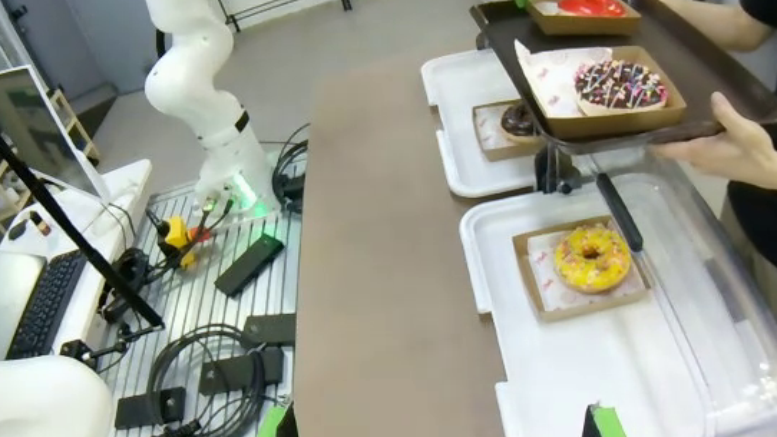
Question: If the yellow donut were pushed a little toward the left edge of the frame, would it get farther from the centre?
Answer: no

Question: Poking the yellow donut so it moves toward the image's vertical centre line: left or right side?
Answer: right

